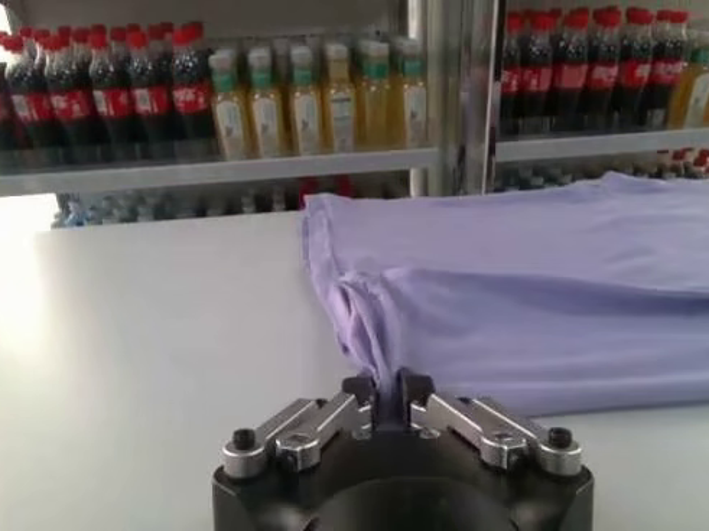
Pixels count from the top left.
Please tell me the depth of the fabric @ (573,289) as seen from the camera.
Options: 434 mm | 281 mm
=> 281 mm
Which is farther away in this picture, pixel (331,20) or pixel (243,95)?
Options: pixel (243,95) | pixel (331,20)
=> pixel (331,20)
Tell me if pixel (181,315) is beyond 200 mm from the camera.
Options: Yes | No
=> Yes
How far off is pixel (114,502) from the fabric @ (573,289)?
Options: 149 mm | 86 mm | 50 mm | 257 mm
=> 257 mm
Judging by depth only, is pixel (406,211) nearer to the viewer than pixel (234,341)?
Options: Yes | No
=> No
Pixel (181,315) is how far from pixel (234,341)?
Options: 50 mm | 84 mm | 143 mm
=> 50 mm
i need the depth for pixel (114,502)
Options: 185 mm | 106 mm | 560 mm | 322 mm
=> 185 mm
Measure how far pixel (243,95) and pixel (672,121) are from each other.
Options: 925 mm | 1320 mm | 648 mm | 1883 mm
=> 925 mm
